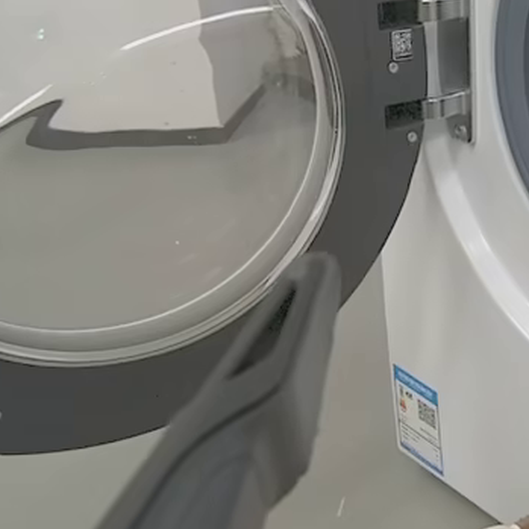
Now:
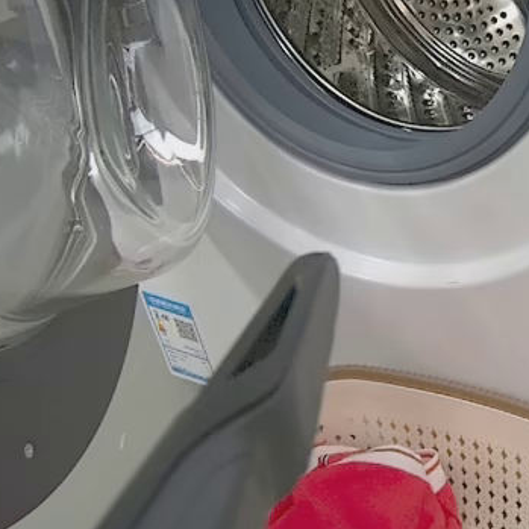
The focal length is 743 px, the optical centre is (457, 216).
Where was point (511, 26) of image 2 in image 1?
out of view
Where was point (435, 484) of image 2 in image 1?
out of view
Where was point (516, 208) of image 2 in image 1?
out of view
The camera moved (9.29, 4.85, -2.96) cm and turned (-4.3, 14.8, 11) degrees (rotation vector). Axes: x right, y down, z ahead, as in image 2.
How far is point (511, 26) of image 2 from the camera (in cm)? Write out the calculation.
Match in image 1: out of view, so can't triangulate
Depth ≈ 85.8 cm
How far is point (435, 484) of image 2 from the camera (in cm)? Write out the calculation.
Match in image 1: out of view, so can't triangulate
Depth ≈ 59.6 cm
